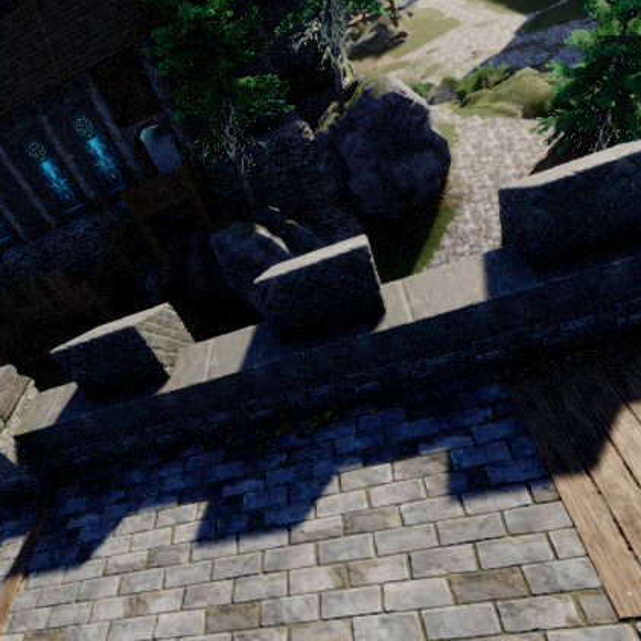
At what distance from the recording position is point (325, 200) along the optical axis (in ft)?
84.9

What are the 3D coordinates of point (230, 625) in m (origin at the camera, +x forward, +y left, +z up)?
(4.59, 0.92, -3.15)

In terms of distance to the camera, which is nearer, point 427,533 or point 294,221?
point 427,533

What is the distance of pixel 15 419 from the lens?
22.4ft

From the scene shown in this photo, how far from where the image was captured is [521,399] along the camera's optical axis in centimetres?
579

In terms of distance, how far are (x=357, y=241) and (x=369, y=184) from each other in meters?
19.4

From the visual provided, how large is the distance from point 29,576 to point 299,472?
13.1 ft

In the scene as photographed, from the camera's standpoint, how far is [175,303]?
28.1 meters

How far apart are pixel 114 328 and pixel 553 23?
173 feet

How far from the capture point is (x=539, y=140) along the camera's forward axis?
1112 inches

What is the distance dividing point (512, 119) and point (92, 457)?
30.3 m

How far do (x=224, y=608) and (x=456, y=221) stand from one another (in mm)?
23909

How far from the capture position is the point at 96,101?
920 inches

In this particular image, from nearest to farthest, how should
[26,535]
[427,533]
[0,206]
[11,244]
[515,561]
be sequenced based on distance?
[515,561] → [427,533] → [26,535] → [0,206] → [11,244]

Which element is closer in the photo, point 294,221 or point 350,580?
point 350,580

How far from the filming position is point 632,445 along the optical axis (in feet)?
16.4

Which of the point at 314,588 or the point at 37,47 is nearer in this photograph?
the point at 314,588

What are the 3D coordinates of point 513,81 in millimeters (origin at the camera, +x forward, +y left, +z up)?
(33535, -11304, 14042)

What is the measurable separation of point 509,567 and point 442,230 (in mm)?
23125

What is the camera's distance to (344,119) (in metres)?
22.6

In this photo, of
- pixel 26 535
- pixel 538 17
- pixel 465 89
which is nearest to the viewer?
pixel 26 535

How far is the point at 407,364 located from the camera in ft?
20.4

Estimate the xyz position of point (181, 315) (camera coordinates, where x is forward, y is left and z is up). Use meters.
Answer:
(28.03, 8.20, 0.17)
